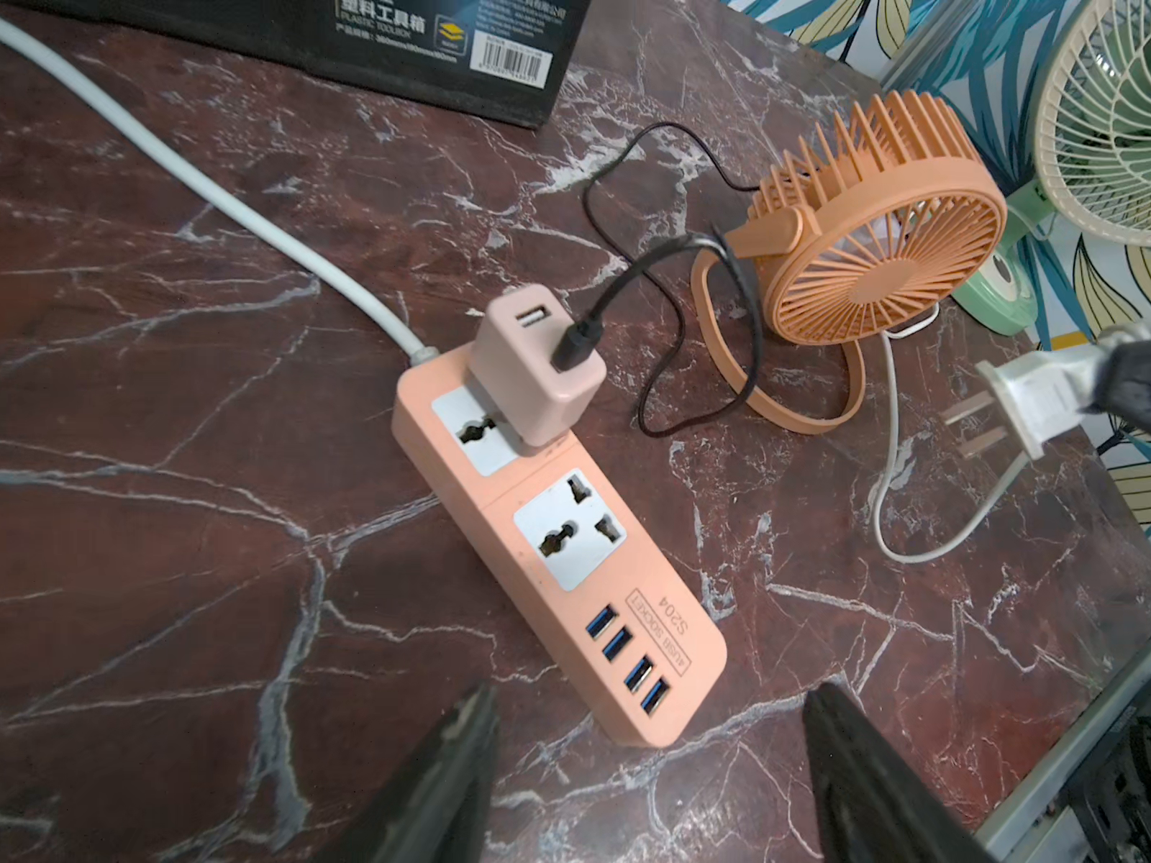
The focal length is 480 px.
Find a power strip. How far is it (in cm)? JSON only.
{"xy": [596, 588], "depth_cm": 17.9}
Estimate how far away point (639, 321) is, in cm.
28.8
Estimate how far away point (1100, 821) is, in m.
0.285
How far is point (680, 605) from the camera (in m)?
0.192
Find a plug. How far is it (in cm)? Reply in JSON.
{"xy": [543, 397], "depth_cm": 15.5}
